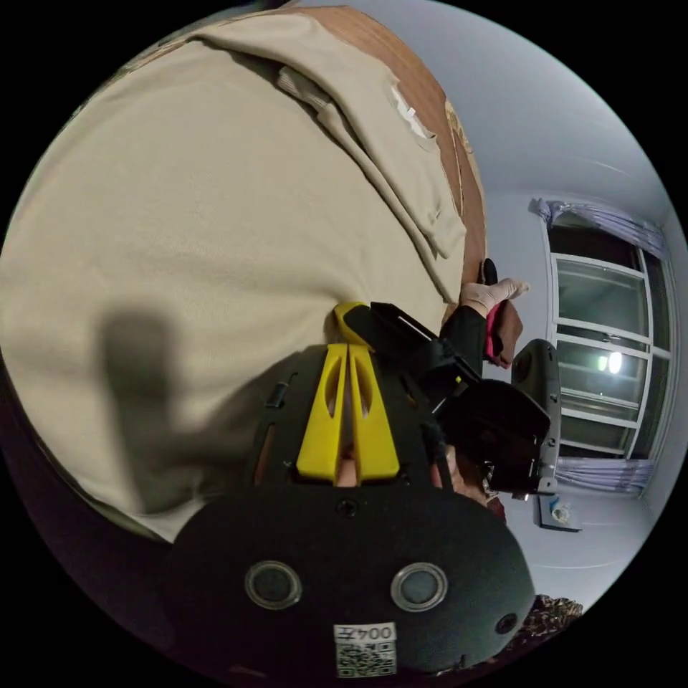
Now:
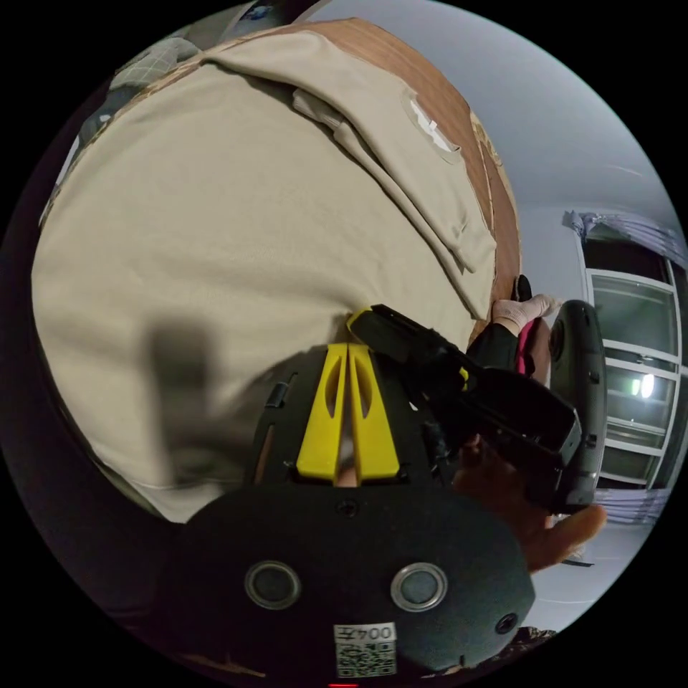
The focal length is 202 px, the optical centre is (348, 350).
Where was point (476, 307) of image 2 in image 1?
[448, 291]
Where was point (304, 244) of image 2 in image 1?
[288, 231]
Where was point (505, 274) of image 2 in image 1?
[472, 257]
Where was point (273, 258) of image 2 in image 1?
[256, 247]
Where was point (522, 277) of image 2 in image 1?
[487, 261]
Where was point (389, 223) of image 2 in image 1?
[370, 209]
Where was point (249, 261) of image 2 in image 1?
[229, 252]
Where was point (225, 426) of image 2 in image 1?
[217, 439]
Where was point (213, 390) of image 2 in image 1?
[200, 402]
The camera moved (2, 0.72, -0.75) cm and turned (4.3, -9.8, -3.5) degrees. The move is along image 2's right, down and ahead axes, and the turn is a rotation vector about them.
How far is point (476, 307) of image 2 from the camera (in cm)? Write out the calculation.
Match in image 1: (448, 291)
Lens distortion: too large to triangulate
Depth ≈ 35.4 cm
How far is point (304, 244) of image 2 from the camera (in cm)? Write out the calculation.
Match in image 1: (288, 231)
Lens distortion: too large to triangulate
Depth ≈ 15.0 cm
